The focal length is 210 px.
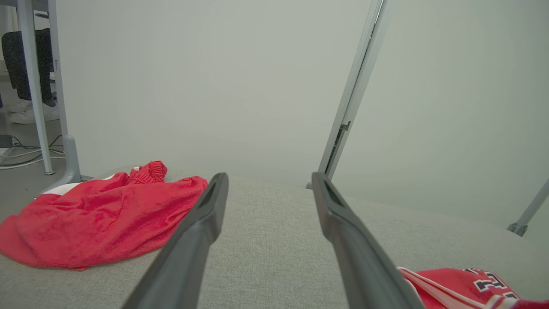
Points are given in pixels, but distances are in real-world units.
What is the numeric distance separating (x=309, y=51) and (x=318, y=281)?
651 mm

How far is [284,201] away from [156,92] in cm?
60.3

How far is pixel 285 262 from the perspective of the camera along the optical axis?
0.890ft

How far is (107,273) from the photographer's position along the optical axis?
214mm

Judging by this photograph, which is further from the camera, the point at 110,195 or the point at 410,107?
the point at 410,107

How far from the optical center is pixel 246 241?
292 millimetres

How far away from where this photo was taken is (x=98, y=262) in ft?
0.71

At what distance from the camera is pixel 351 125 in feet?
2.54

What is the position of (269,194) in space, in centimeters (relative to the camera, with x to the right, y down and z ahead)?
(-0.9, 9.3, 43.2)

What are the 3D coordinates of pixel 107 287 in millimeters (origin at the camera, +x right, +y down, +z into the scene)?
(-165, 137, 201)

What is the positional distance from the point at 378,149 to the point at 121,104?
3.113ft

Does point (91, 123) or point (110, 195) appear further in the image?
point (91, 123)

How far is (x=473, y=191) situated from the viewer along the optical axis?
0.86m

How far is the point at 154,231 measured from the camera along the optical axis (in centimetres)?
25.2

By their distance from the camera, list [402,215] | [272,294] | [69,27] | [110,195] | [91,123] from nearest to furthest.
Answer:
1. [272,294]
2. [110,195]
3. [402,215]
4. [69,27]
5. [91,123]

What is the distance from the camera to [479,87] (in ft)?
2.37

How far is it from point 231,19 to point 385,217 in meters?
0.69

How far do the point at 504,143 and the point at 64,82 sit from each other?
64.60 inches

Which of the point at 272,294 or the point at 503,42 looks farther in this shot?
the point at 503,42

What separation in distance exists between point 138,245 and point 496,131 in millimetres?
1154

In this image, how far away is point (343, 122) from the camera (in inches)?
30.45

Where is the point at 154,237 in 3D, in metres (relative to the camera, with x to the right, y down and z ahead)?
(-0.144, 0.106, 0.252)

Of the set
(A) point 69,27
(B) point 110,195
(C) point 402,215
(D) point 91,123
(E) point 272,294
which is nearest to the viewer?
(E) point 272,294
